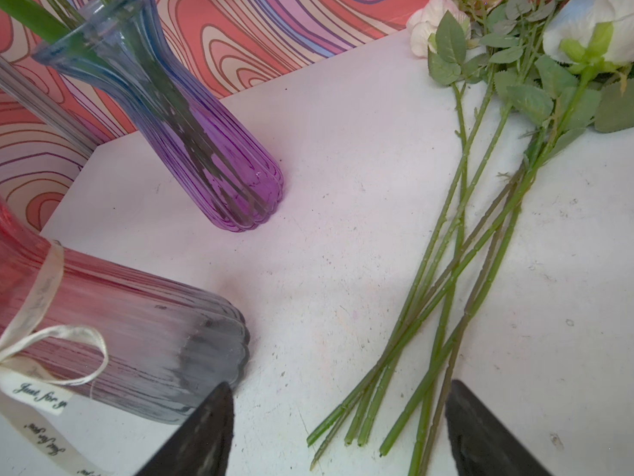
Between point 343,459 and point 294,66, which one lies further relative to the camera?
point 294,66

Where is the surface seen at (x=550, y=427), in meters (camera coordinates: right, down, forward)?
(0.143, 0.108, 0.169)

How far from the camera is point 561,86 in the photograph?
9.55 inches

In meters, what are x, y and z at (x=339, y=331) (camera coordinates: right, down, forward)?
(0.020, 0.077, 0.255)

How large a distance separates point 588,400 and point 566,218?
0.125 m

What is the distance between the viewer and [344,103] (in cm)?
42.0

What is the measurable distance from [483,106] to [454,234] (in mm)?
143

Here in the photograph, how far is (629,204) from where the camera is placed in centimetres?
20.7

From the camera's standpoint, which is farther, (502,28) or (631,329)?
(502,28)

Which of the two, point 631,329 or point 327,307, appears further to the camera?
point 327,307

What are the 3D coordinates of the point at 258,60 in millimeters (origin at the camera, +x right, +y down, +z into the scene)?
(-113, -324, 565)

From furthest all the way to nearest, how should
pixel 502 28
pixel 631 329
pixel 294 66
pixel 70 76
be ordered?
pixel 294 66 > pixel 502 28 > pixel 70 76 > pixel 631 329

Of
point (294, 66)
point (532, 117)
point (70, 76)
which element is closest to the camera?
point (70, 76)

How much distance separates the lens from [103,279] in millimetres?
186

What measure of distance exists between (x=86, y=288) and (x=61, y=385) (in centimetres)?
4.9

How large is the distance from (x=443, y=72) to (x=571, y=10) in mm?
123

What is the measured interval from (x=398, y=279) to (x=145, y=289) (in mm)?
196

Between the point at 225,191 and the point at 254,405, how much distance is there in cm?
19.5

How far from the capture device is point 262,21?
0.512 meters

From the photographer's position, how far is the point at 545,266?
0.211 metres

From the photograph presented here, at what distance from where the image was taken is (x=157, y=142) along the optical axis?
276 millimetres

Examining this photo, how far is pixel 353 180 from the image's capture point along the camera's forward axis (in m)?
0.337

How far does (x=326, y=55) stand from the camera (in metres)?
0.538
